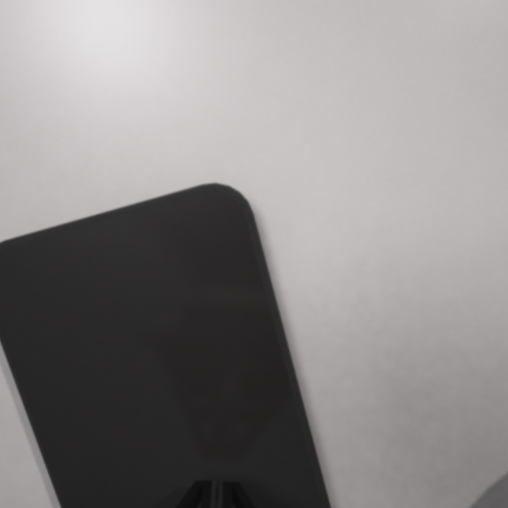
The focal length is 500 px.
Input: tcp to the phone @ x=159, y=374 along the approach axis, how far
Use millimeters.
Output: 9 millimeters
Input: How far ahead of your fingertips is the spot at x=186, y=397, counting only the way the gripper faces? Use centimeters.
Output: 0.8 centimeters
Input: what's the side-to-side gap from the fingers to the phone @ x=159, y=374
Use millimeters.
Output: left 14 millimeters
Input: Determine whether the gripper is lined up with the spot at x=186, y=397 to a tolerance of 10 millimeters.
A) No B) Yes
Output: A
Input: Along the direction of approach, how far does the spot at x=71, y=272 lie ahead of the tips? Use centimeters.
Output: 0.9 centimeters
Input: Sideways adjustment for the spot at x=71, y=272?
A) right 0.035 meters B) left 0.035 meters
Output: B
